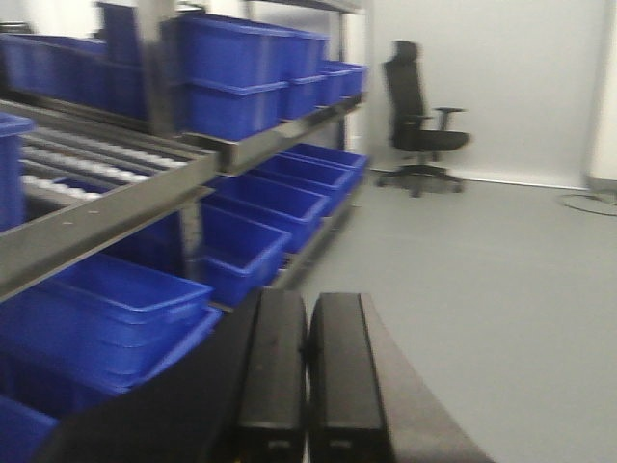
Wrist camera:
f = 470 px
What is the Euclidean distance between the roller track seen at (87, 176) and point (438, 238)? 197 centimetres
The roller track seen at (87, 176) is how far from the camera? 102 centimetres
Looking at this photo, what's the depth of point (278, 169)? 273 centimetres
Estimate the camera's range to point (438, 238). 256 centimetres
